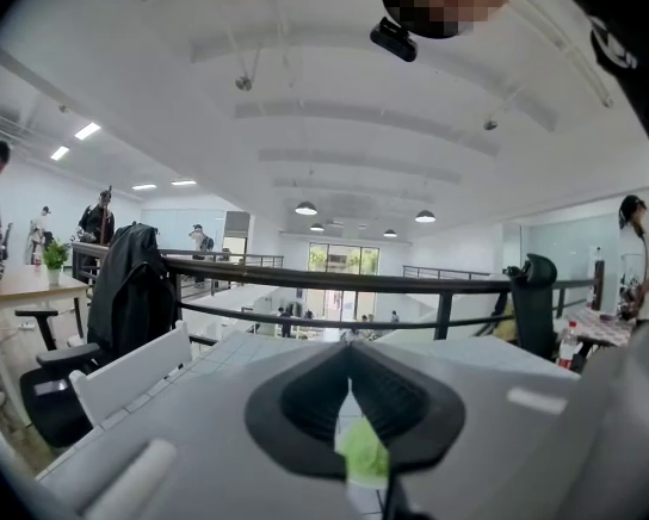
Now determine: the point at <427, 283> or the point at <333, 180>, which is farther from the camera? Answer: the point at <333, 180>
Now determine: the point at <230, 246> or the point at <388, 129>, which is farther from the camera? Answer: the point at <230, 246>
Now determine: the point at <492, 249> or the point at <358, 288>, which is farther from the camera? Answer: the point at <492, 249>
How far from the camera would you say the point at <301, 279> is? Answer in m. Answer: around 0.76m
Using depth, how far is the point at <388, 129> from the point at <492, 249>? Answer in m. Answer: around 3.48m
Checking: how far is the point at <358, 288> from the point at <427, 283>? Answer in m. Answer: around 0.33m
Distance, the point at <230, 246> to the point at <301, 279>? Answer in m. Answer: around 4.67m
